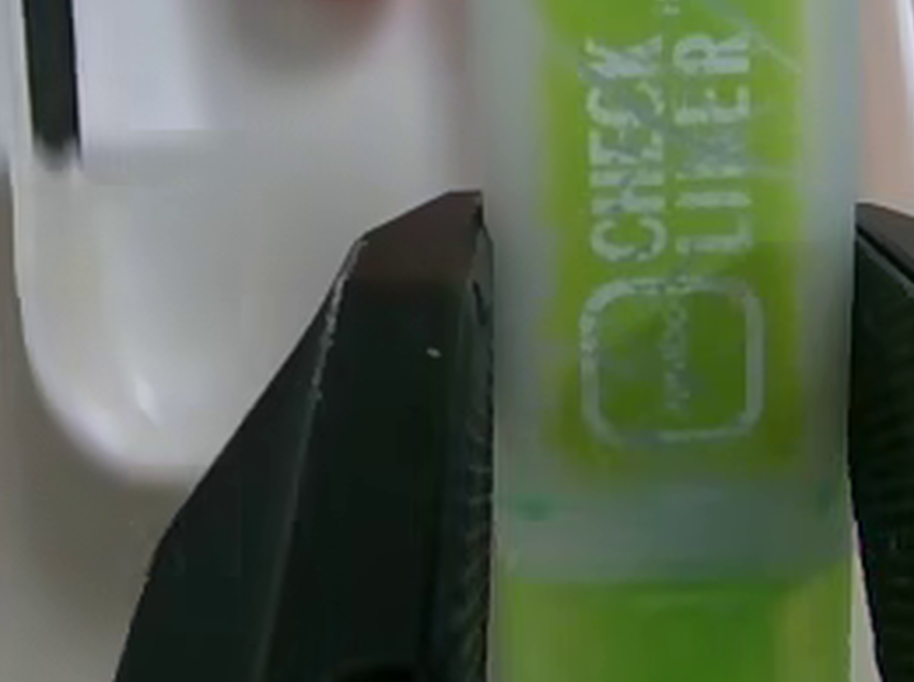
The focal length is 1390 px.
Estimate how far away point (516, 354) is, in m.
0.092
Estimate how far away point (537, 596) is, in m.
0.096
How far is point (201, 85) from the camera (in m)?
0.141
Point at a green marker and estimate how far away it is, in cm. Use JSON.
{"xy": [656, 166], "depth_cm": 8.8}
